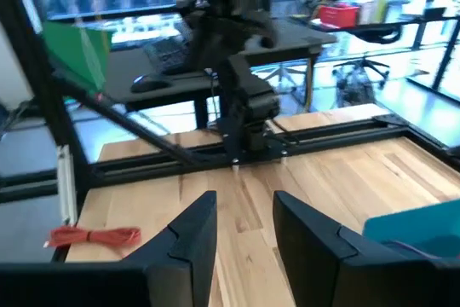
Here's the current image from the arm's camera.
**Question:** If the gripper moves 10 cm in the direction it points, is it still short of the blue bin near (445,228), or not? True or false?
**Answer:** True

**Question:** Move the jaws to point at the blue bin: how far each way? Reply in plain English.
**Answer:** Correction is 31.2 cm right and 18.5 cm down.

